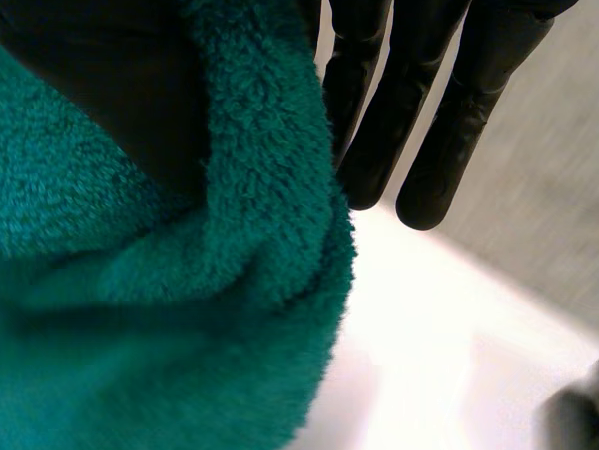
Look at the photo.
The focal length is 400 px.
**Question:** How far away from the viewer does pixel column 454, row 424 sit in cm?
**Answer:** 28.0 centimetres

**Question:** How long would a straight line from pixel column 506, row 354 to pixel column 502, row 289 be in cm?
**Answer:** 15.9 centimetres

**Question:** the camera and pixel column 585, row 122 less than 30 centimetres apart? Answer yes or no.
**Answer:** no

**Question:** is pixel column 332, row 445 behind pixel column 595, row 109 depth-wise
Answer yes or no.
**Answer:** no

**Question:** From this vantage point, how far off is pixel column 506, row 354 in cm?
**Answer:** 38.7 centimetres

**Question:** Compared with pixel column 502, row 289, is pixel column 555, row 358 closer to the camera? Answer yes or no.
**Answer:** yes

